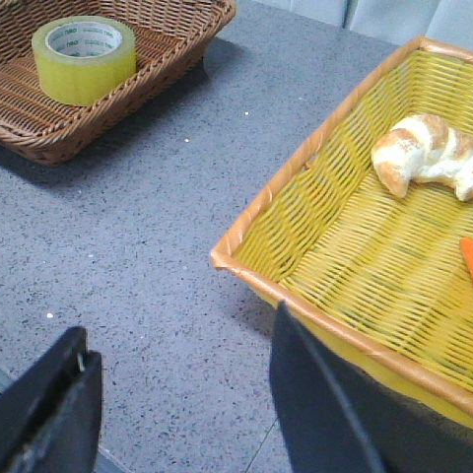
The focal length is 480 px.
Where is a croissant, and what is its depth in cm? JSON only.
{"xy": [432, 154], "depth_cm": 42.9}
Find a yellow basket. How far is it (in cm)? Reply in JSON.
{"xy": [334, 267], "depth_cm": 38.6}
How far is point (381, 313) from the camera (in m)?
0.36
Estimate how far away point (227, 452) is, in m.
0.30
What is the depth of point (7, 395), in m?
0.08
